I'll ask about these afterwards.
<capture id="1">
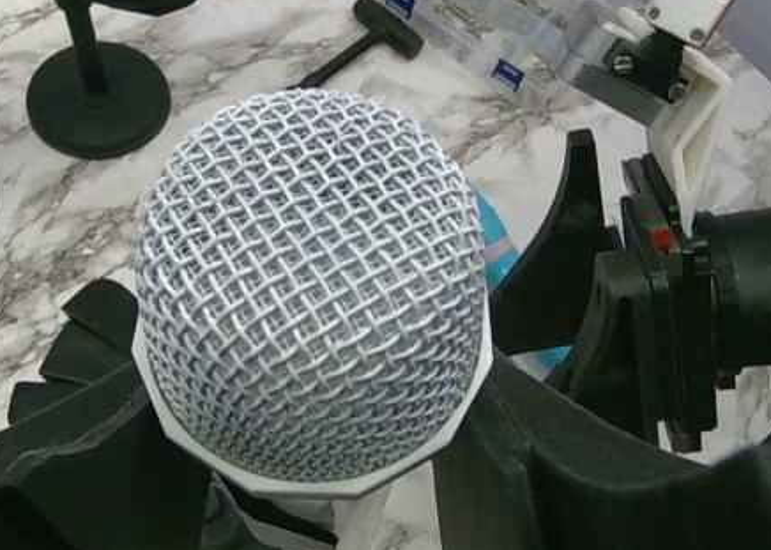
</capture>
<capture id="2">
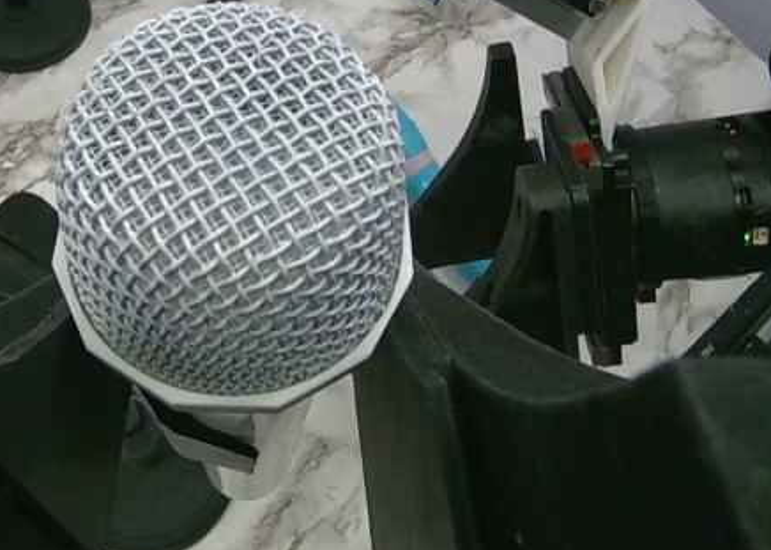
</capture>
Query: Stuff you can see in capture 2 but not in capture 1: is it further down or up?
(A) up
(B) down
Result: B
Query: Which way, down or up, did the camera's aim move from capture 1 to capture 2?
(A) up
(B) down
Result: B
